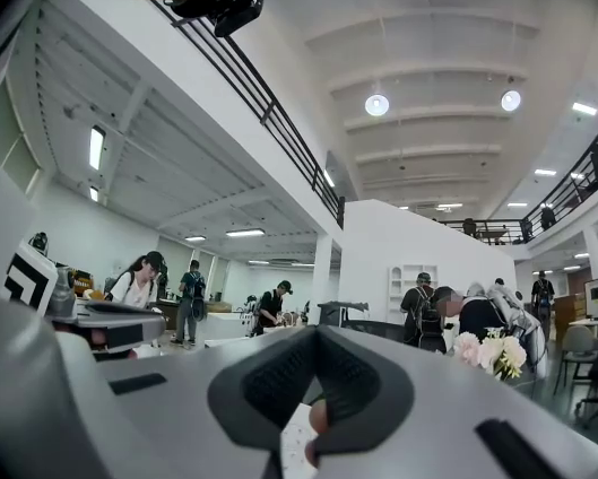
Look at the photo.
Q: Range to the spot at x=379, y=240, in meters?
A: 3.82 m
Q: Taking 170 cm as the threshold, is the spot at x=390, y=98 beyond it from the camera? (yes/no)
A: yes
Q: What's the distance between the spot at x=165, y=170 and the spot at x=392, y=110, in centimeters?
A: 606 cm
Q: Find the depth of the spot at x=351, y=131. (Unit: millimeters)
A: 5200 mm
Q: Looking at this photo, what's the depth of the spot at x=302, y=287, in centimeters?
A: 695 cm
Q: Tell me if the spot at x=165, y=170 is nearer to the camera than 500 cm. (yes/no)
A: yes
